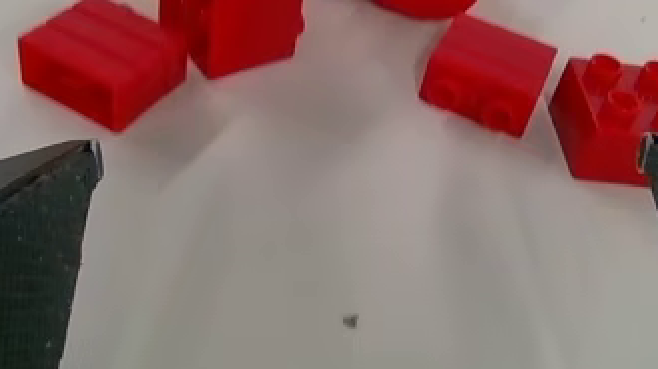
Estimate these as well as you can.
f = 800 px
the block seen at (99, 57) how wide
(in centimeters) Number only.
3.5

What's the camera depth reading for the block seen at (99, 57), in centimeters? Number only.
19.3

